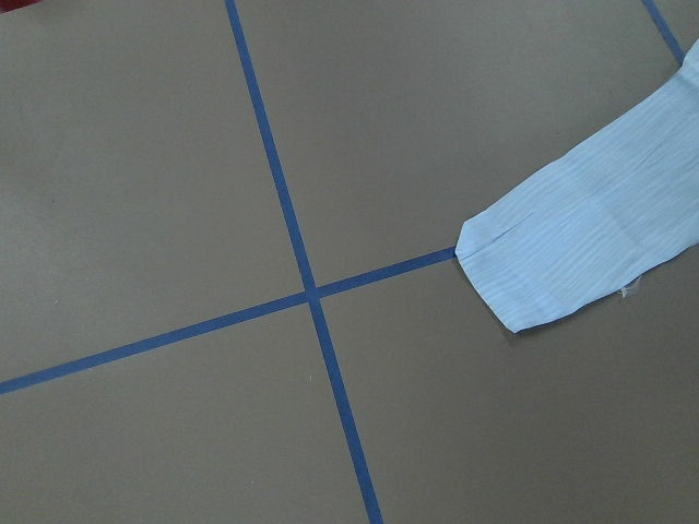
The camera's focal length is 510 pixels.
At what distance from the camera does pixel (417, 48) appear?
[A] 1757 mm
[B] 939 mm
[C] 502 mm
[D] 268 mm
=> C
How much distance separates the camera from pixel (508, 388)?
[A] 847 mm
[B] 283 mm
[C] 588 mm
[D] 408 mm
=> D
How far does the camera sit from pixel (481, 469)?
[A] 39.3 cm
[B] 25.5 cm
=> A
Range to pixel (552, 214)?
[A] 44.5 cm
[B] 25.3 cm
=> A
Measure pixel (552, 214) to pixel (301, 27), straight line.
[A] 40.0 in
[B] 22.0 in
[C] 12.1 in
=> C
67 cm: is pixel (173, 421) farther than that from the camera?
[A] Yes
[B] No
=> B
